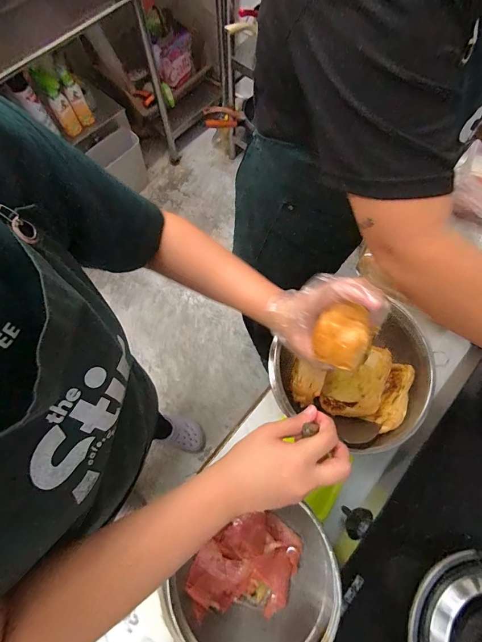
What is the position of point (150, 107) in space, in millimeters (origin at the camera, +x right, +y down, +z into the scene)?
(-417, -990, 1476)

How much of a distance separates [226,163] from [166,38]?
0.53m

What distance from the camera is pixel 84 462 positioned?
27.1 cm

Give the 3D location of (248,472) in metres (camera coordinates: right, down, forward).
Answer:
(0.007, 0.144, 0.304)

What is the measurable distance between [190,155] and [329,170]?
4.765 feet

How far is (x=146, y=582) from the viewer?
274 millimetres

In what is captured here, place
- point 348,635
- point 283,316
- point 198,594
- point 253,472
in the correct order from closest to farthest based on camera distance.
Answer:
1. point 253,472
2. point 283,316
3. point 198,594
4. point 348,635

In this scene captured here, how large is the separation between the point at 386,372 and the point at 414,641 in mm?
347

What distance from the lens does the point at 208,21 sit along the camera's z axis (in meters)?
1.38

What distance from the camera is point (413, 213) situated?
305mm

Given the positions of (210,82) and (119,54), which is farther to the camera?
(210,82)

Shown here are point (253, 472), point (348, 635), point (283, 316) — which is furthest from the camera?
point (348, 635)

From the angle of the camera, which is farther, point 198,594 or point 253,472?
point 198,594

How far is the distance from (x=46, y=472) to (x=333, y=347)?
0.27 m

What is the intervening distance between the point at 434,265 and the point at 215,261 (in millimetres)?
251

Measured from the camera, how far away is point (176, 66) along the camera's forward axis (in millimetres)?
1381

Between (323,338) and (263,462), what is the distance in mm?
135

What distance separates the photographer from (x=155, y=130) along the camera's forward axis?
5.105 ft

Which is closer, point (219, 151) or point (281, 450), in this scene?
point (281, 450)

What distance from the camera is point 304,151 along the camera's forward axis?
463 millimetres

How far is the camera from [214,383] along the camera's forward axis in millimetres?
1289

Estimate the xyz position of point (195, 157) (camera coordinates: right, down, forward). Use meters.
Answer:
(-0.238, -0.865, 1.684)

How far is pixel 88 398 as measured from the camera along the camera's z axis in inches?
10.64
